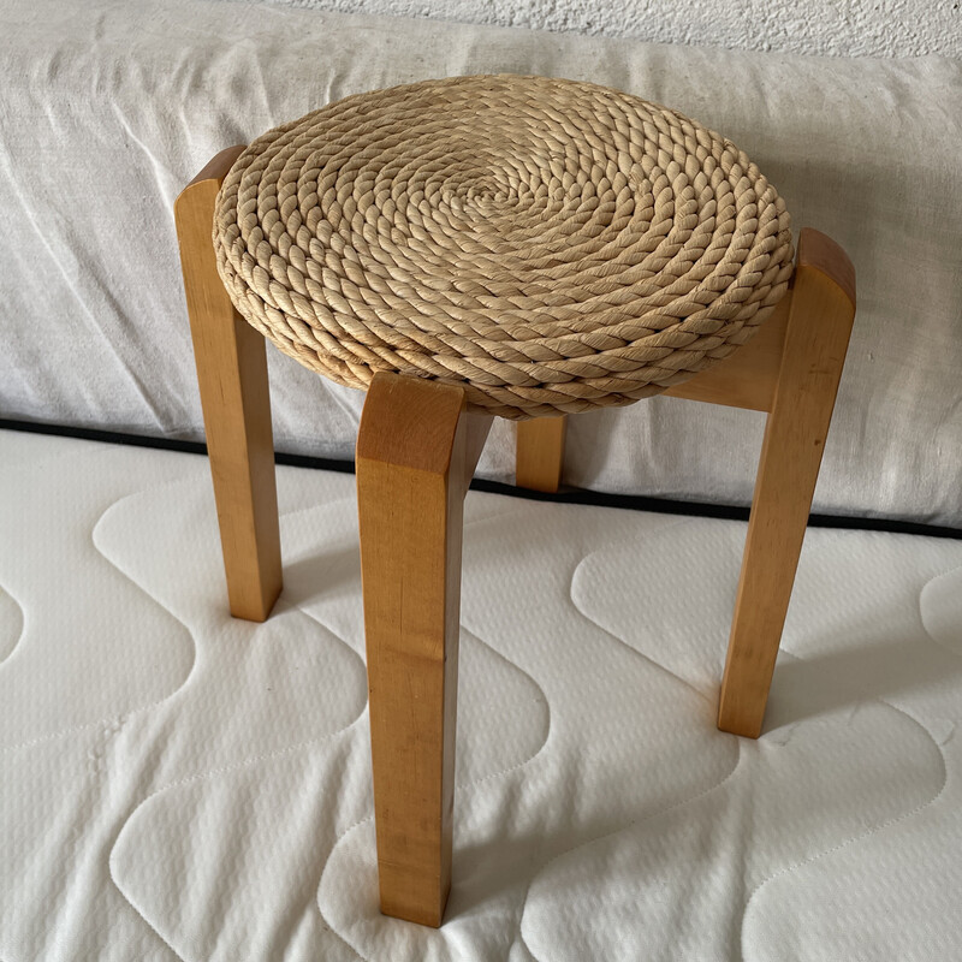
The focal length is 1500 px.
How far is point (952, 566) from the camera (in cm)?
124.6
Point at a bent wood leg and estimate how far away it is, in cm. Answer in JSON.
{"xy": [414, 624], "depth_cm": 83.5}
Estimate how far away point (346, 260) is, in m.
0.838
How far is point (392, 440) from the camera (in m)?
0.785
